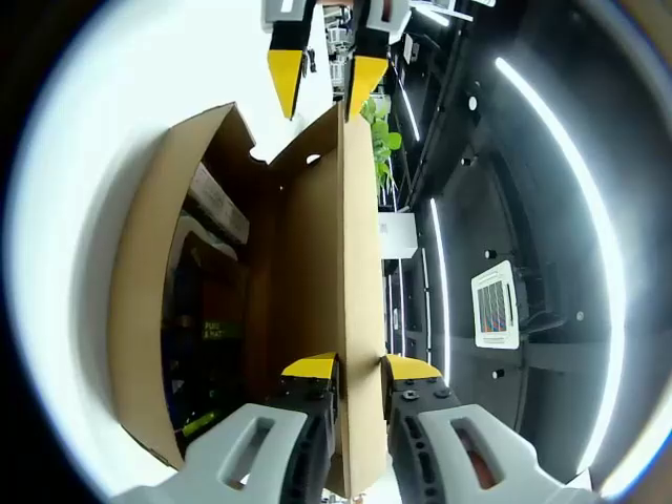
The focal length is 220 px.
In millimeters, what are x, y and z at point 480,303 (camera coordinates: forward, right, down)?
(2393, 1641, 582)

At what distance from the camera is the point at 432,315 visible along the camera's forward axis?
13.857ft

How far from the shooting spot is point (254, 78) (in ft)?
1.02

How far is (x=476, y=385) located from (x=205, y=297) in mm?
3504

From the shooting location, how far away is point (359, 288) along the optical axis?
126 millimetres

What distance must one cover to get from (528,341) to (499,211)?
163.4 centimetres

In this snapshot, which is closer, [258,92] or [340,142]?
[340,142]

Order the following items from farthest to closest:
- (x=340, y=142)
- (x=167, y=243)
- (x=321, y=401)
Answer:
(x=340, y=142)
(x=167, y=243)
(x=321, y=401)

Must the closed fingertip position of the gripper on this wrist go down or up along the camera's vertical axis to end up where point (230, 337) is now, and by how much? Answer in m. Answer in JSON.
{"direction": "down", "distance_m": 0.028}

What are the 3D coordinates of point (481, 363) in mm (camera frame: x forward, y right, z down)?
(2439, 1844, 1488)

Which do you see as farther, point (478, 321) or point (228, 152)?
point (478, 321)

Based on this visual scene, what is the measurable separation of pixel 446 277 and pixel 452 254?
44.7 centimetres

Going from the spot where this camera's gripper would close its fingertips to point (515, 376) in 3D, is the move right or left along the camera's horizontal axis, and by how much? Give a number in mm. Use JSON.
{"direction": "right", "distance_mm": 1895}

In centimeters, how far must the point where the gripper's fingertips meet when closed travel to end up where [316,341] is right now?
7.5

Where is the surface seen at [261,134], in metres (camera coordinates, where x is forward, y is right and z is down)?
(0.398, -0.189, -0.265)

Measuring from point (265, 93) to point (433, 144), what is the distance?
4.42 metres

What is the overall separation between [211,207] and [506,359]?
298.2 centimetres

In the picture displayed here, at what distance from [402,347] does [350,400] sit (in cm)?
551.7

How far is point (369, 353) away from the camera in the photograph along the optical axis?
0.12m

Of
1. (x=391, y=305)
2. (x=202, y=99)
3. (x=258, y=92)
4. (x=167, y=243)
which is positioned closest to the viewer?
(x=167, y=243)

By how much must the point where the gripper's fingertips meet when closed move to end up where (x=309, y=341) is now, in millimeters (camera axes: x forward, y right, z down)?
(65, -49, 23)

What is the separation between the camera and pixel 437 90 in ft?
10.76

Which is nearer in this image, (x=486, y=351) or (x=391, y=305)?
(x=486, y=351)

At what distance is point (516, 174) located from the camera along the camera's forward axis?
6.340 ft

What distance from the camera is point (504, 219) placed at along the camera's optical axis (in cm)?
223.3

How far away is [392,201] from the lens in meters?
5.04

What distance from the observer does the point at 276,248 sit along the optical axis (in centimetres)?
26.2
